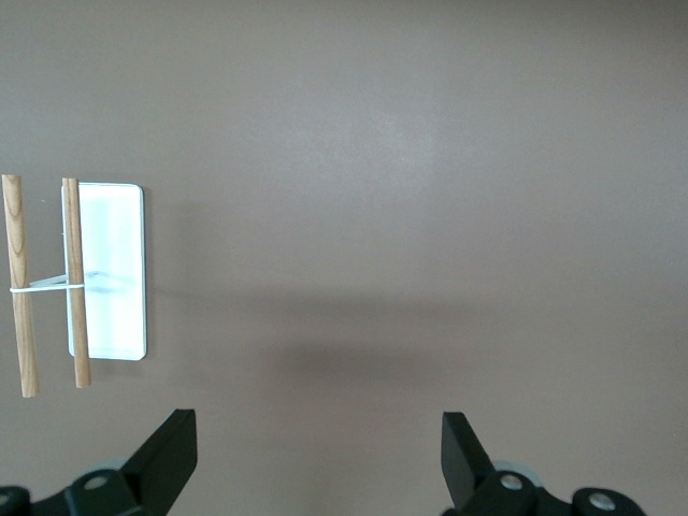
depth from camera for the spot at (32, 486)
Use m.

0.614 meters

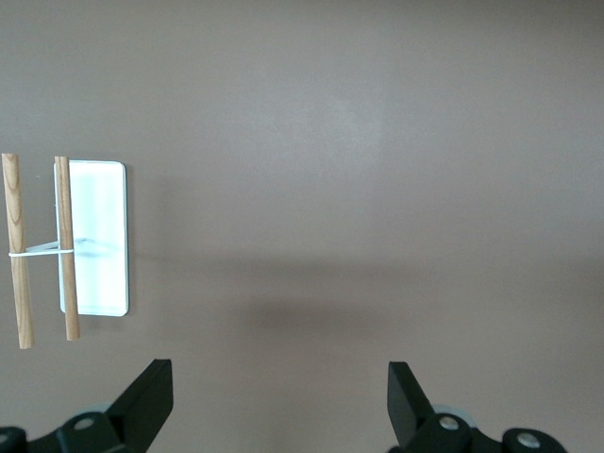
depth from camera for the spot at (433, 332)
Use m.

0.565 meters

